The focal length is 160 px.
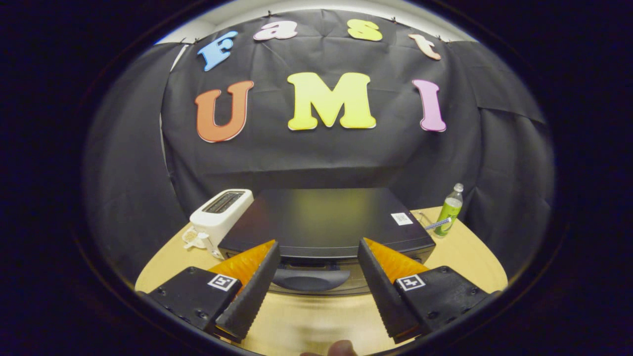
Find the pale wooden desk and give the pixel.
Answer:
(307, 321)

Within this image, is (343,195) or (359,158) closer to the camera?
(343,195)

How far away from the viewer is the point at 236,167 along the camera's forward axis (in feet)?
1.96

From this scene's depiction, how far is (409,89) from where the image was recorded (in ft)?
1.74

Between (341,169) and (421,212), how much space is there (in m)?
0.38

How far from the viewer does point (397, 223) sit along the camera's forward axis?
0.23 m

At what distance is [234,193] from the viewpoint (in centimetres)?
43.2

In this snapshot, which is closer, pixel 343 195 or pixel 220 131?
pixel 343 195

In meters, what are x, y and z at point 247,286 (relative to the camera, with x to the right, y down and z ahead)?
(-0.042, 0.067, 0.068)

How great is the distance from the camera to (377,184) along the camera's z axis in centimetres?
63.4

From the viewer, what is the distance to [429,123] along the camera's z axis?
1.829 ft

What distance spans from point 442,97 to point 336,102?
574 millimetres

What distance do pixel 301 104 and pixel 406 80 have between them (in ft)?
1.70

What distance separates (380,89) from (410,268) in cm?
72.3

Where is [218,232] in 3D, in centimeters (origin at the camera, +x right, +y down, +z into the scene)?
(-22.2, 12.0, 28.7)

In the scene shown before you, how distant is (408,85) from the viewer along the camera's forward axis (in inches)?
20.71

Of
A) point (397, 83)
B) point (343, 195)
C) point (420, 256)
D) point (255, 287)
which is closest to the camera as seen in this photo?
point (255, 287)

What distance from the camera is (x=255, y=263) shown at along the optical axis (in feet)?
0.32
